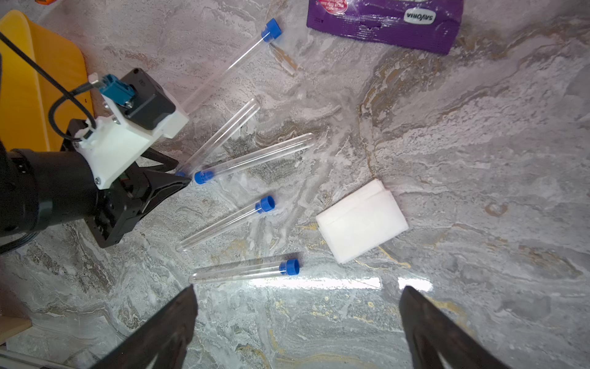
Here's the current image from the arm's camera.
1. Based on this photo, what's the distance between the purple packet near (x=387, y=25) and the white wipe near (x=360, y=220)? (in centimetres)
Roughly 16.7cm.
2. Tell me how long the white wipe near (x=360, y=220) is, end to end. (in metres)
Roughly 0.078m.
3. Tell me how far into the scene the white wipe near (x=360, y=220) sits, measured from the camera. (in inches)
Roughly 8.0in.
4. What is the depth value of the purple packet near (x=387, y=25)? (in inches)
Roughly 7.3in.
